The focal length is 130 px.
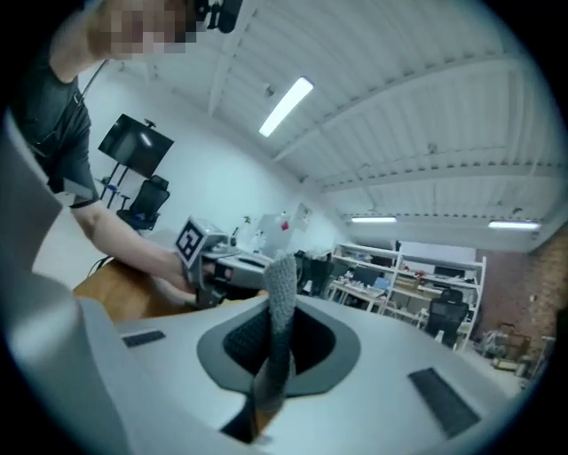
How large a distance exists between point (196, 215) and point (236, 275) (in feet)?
8.18

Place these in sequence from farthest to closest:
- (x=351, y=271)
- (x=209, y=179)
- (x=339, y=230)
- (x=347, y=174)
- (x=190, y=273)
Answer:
(x=339, y=230) → (x=351, y=271) → (x=347, y=174) → (x=209, y=179) → (x=190, y=273)

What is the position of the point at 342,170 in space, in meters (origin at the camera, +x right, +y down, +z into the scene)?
(1.321, -1.250, 2.739)

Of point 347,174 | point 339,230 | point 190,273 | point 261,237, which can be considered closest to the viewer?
point 190,273

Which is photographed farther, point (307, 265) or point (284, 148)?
point (284, 148)

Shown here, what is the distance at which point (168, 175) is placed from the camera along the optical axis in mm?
1871

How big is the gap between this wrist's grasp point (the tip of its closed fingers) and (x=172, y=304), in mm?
226

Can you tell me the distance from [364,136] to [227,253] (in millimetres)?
2574

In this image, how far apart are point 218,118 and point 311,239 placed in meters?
3.71

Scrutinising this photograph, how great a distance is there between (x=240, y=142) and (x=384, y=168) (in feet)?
9.91

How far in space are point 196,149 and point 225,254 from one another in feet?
9.39

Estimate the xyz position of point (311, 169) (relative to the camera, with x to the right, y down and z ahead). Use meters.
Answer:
(0.687, -1.398, 3.127)

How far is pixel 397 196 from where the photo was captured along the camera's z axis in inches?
102.30

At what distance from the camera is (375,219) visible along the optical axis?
314.6 cm

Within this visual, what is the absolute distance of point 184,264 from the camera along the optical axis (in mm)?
205

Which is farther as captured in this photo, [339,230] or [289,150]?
[339,230]

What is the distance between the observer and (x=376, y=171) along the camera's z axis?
2284mm

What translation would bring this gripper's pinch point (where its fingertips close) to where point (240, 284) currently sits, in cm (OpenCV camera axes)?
(-6.4, 4.5, 10.1)

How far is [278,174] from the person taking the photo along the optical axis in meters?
3.08

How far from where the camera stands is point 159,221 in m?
1.82

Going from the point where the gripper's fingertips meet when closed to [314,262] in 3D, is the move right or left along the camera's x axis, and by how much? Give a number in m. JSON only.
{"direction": "right", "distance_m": 0.503}

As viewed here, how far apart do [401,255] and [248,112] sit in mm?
4657

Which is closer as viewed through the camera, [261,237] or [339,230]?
[261,237]

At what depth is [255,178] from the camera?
109.27 inches

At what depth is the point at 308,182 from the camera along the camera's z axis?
3.48 meters

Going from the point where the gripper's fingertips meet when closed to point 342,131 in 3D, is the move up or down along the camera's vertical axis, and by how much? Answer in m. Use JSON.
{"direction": "up", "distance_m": 1.627}

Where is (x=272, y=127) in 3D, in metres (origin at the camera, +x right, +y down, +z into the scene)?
(-0.164, -1.556, 1.839)
